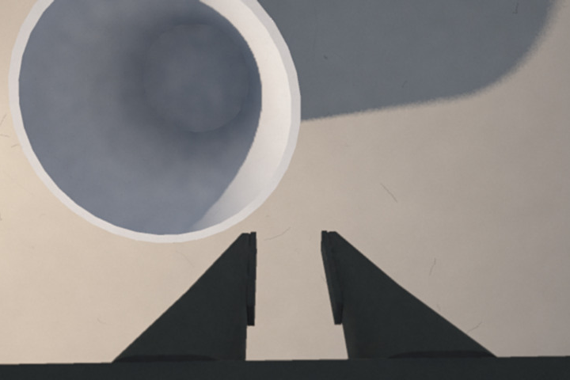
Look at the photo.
Q: Give the up/down error between the gripper's forward axis and the spot at pixel (324, 310), measured in the wrist camera view. Round it.
A: 15 cm down
Q: Determine the axial distance between the fingertips and the cup at (155, 111). Round it.
A: 14 cm
Q: does the spot at pixel (370, 93) fall within 8 cm of gripper tips
(Y/N)
A: N
Q: Would you say the spot at pixel (47, 112) is left or right of the gripper?
A: left
